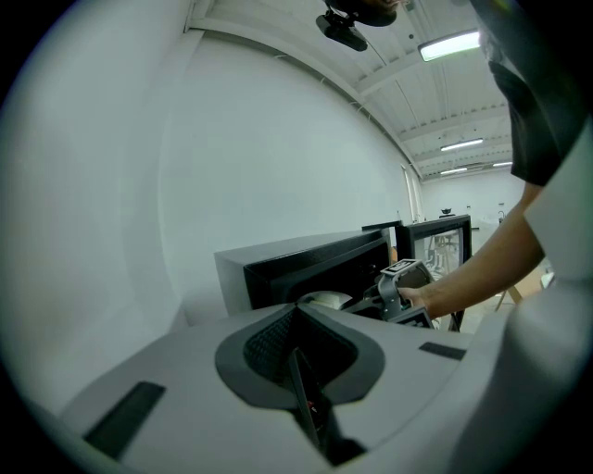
Operator: Camera distance of the plate near column 324, row 299? Roughly is fine.
Robot: Maybe 31cm.
Operator: Can you tell how far the point at column 300, row 185 is from the camera? Roughly is fine.
Robot: The camera is 83cm from the point at column 300, row 185.
Operator: camera to the point at column 384, row 158 distance pls
Roughly is fine.
Robot: I'd estimate 190cm.
Operator: Distance from camera to the point at column 359, row 130: does it exceed 70cm? Answer yes or no.
Robot: yes
